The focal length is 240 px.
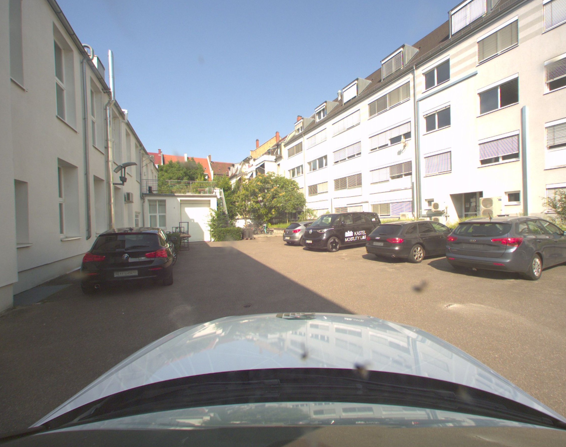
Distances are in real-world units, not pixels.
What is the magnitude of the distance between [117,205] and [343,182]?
2148 cm

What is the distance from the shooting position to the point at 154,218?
66.9 ft

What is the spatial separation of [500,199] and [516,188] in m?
0.97

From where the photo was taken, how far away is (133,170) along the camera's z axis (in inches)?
685

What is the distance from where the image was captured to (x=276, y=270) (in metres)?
7.49

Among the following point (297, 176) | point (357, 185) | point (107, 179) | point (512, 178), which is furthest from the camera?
point (297, 176)

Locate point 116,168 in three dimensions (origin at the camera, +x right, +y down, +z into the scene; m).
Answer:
(-8.85, -2.91, 13.25)

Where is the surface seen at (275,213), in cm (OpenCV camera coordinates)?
(-79, -116, 2970)

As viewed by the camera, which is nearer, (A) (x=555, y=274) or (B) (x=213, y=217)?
(A) (x=555, y=274)

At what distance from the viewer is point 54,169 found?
7060 millimetres

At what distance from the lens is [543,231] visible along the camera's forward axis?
5938 mm

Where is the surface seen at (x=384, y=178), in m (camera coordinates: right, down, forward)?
(8.88, -3.82, 20.52)

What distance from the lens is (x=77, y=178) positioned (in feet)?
28.2

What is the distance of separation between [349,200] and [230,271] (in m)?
19.2

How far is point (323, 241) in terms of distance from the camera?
11283 millimetres

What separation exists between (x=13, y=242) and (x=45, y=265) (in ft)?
8.35

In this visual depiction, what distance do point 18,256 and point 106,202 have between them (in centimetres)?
779

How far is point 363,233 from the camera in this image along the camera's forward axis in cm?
1254

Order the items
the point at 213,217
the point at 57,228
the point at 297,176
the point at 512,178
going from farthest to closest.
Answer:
1. the point at 297,176
2. the point at 213,217
3. the point at 512,178
4. the point at 57,228

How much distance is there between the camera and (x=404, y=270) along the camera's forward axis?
6954 mm

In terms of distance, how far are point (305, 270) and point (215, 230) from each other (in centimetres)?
1454

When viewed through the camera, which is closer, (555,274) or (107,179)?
(555,274)

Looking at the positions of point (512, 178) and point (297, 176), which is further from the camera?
point (297, 176)
